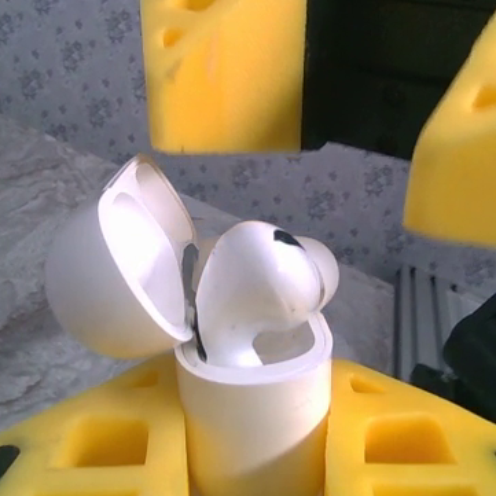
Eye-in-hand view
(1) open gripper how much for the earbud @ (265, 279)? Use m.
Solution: 0.015 m
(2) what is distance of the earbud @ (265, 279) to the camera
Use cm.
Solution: 6.6 cm
